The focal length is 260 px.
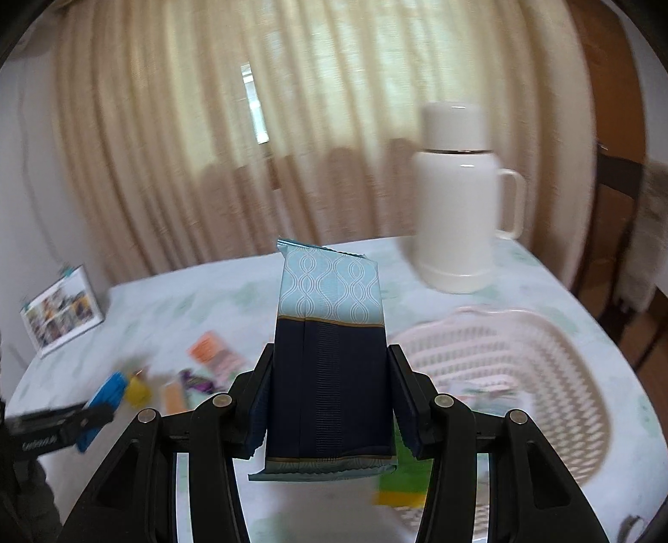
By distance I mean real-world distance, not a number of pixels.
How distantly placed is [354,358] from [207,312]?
0.361 meters

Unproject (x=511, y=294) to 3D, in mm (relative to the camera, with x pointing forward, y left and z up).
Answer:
(304, -244, -30)

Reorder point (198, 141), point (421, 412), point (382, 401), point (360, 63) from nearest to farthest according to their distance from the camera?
point (421, 412)
point (382, 401)
point (360, 63)
point (198, 141)

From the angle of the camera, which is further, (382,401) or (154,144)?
(154,144)

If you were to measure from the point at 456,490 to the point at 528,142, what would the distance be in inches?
42.16

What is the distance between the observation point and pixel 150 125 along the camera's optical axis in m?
0.660

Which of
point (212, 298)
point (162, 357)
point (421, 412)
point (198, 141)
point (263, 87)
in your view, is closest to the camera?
point (421, 412)

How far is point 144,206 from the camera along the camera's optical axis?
82.6cm

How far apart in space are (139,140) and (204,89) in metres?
0.330

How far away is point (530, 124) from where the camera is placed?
63.7 centimetres

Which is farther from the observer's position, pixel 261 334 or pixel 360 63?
pixel 360 63

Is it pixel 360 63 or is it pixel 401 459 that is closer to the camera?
pixel 401 459

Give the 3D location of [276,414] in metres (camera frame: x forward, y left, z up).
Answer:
(0.085, 0.021, -0.052)

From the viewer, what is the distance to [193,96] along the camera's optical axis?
0.669 m

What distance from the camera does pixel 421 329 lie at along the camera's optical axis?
19.6cm

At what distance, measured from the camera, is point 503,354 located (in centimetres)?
19.5

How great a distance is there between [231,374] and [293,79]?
74.7cm

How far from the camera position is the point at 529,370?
6.98 inches

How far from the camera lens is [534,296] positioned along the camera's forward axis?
29.0 cm

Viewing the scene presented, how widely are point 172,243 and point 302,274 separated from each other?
1027 mm

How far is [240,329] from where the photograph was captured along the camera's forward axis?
34.7 centimetres

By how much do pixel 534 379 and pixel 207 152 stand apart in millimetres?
1030

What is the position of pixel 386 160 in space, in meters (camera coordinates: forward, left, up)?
(0.789, -0.171, 0.358)
